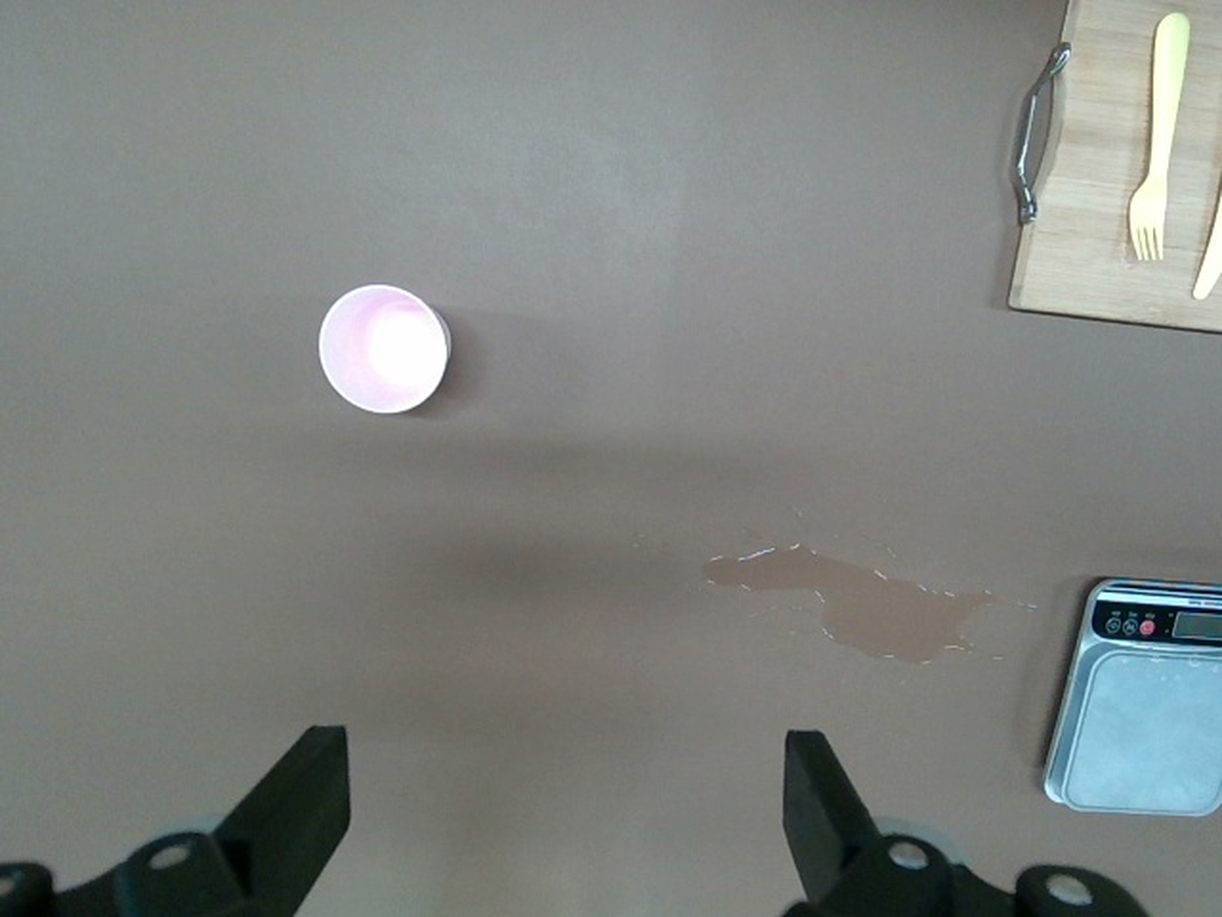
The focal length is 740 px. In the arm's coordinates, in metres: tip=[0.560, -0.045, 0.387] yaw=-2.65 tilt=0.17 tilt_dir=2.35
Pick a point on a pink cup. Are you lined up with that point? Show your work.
Pink cup: pixel (384, 344)
Where the gripper would land: (575, 418)
Error right in the image ≈ -0.132 m
Error up in the image ≈ 0.057 m
Image right, in the arm's axes = (cos(yaw), sin(yaw)) = (cos(-2.65), sin(-2.65)) = (-0.882, -0.472)
Image up, in the arm's axes = (-sin(yaw), cos(yaw)) = (0.472, -0.882)
Move = error right · image right + error up · image up = -0.132 · (-0.882, -0.472) + 0.057 · (0.472, -0.882) = (0.143, 0.012) m
Target = tip + move = (0.560, -0.045) + (0.143, 0.012) = (0.703, -0.033) m
Length of the move = √(0.143² + 0.012²) = 0.144 m
Lined up (within 0.02 m)? 0.144 ≥ 0.02, so no
